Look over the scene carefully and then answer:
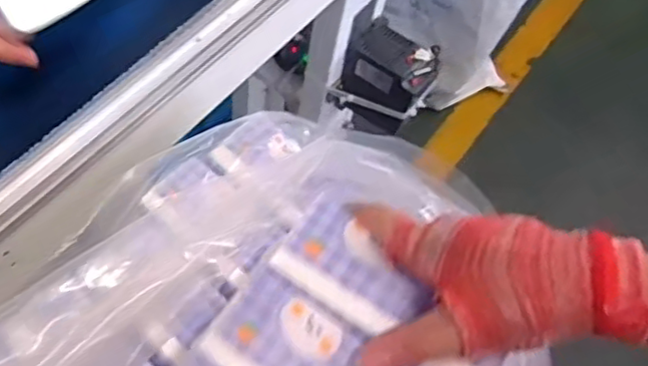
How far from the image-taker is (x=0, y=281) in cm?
43.1

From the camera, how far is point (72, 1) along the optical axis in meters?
0.410

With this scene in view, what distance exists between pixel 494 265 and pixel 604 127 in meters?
1.980

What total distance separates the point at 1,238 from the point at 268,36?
1.061ft

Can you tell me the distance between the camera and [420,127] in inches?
67.11

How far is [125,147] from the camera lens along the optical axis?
530 mm

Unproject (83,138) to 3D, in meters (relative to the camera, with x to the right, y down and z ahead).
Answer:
(-0.187, -0.034, 0.468)

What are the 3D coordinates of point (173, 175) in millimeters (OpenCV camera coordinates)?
(-111, -5, 455)

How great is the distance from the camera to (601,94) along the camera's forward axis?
2.135 meters

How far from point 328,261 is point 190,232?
0.415ft

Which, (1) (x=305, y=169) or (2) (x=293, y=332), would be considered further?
(1) (x=305, y=169)

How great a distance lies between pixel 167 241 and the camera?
426 millimetres

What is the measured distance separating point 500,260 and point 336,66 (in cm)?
54.5

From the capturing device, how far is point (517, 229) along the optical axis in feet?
1.077

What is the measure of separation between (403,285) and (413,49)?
19.99 inches

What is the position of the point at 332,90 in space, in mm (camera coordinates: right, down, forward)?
(6, -122, 847)

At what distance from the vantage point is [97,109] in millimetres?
473

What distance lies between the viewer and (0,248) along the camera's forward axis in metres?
0.430

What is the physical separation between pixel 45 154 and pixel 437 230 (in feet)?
0.964
